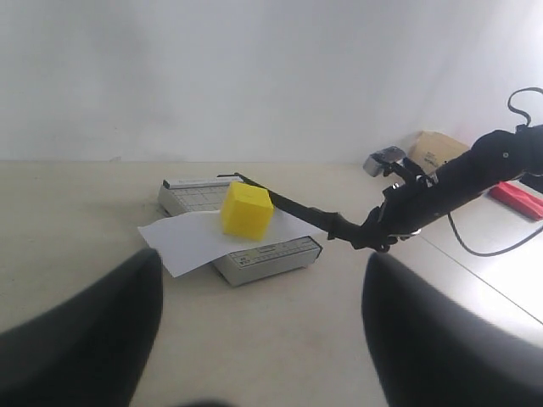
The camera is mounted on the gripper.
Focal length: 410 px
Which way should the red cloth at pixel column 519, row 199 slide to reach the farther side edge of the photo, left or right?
Left.

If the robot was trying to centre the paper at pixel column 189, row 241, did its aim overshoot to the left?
No.

